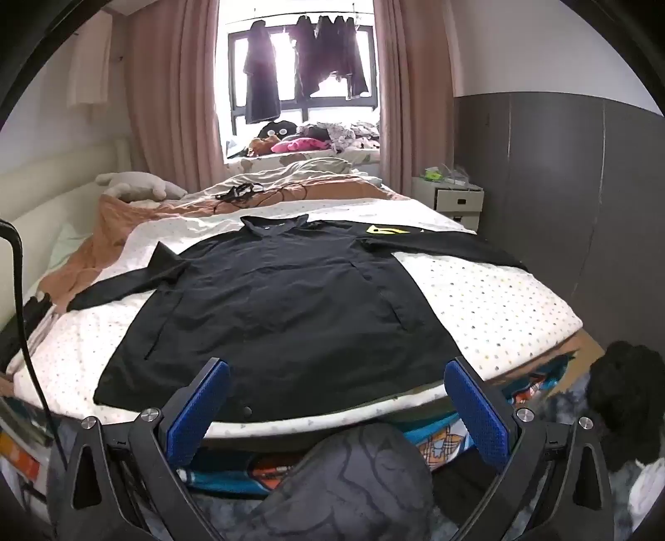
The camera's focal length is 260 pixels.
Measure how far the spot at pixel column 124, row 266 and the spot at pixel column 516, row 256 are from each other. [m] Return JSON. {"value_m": 2.049}
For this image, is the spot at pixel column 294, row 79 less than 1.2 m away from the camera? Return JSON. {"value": false}
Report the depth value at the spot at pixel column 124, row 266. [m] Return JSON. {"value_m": 0.721}
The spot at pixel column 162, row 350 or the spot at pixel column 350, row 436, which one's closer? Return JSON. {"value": "spot at pixel column 350, row 436"}
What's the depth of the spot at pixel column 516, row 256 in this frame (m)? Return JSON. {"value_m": 1.347}
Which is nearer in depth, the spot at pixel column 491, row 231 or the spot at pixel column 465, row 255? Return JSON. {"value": "spot at pixel column 465, row 255"}
